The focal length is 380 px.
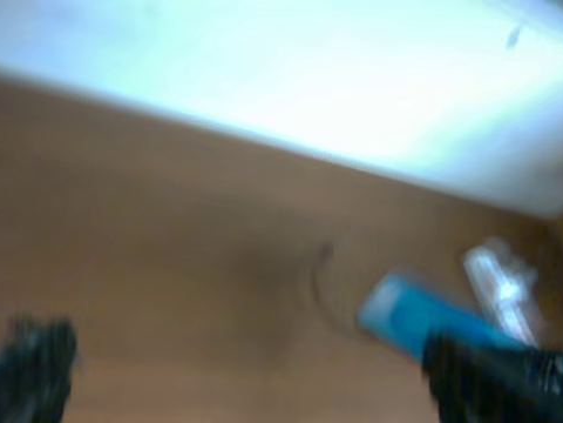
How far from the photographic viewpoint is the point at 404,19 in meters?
0.574

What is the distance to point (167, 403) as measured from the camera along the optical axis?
0.404m

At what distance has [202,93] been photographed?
0.645 meters

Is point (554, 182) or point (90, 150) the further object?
point (554, 182)

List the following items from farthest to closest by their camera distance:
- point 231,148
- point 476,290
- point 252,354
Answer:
point 476,290 > point 231,148 > point 252,354

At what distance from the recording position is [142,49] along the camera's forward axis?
0.568 meters

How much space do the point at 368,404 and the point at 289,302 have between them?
171 mm

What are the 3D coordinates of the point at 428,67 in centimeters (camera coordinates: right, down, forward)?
(24.5, -24.1, 65.0)

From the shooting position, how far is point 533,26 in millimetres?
606

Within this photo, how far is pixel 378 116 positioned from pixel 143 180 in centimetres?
44.6

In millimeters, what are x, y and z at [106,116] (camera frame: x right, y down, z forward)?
(-270, -146, 570)

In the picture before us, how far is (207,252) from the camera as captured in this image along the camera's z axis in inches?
20.73

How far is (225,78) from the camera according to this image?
2.054 ft

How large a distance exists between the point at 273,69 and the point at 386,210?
0.345 metres

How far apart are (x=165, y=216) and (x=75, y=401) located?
0.810ft

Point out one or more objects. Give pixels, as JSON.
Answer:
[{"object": "phone", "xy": [415, 317]}]

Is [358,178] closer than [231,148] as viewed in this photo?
No

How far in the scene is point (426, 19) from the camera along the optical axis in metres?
0.578
